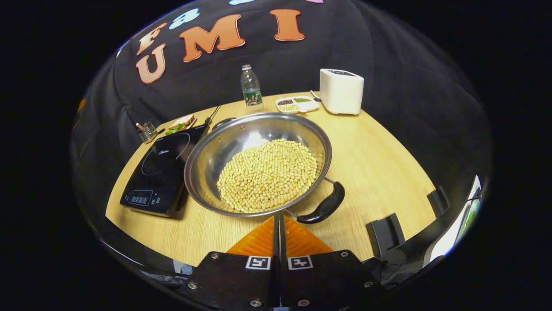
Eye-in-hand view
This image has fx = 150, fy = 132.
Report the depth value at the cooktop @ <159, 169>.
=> 10.7 in from the camera.
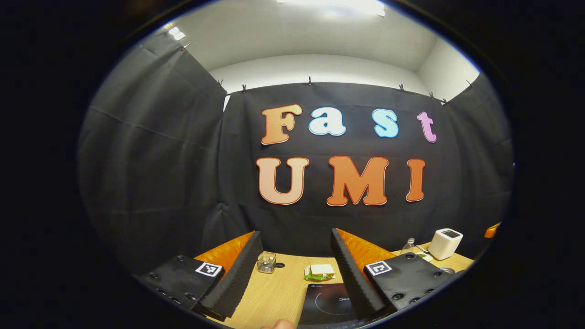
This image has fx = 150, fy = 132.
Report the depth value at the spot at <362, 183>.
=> 29.6 in from the camera.
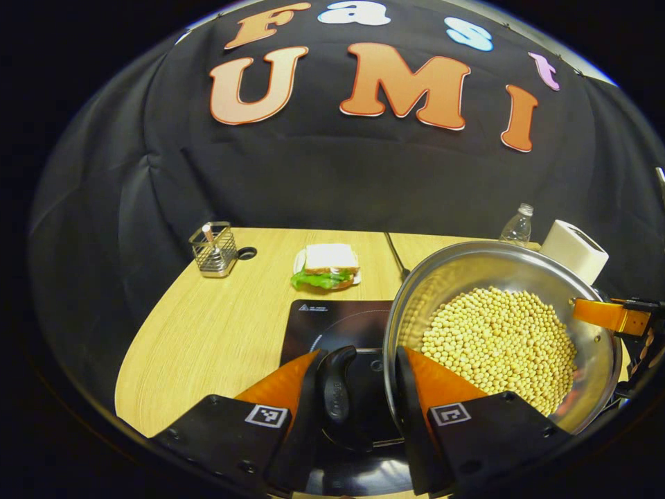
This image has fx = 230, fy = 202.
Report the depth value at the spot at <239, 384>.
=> 9.0 in from the camera.
